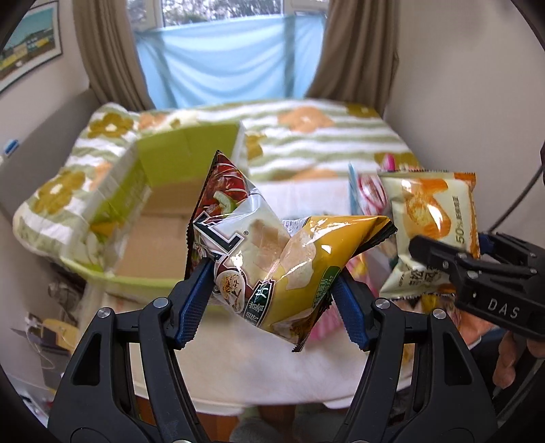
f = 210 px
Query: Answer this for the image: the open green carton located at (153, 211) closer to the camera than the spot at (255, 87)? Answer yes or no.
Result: yes
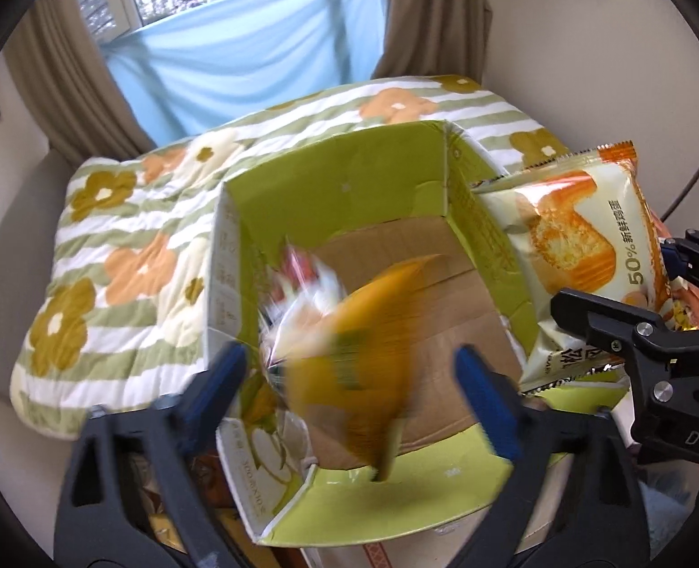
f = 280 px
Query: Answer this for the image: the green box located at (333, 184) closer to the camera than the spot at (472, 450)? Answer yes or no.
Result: no
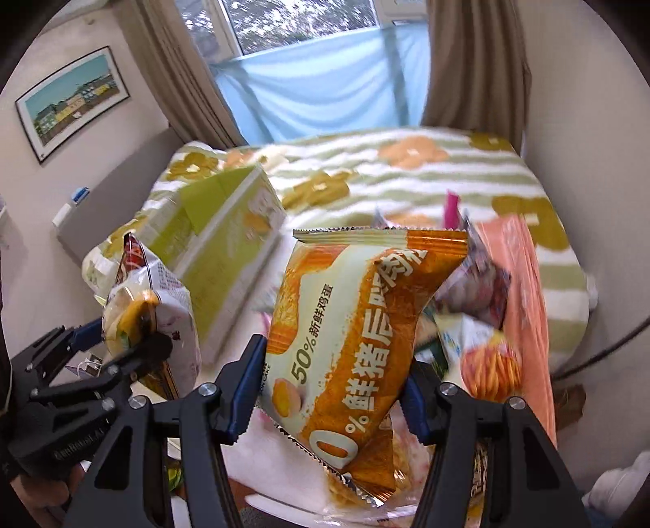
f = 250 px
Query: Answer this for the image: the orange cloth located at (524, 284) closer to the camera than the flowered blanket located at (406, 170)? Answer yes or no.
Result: yes
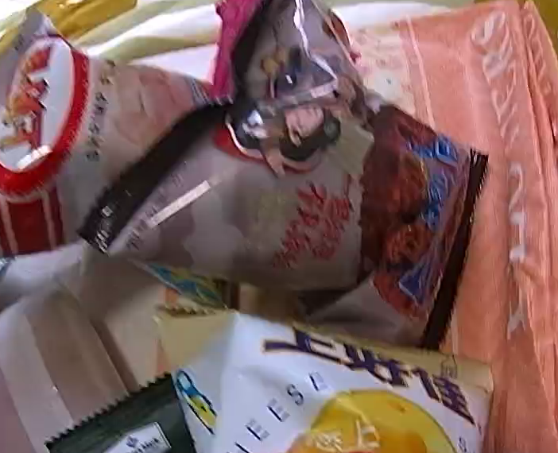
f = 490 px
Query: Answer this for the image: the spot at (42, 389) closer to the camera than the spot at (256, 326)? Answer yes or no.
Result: no
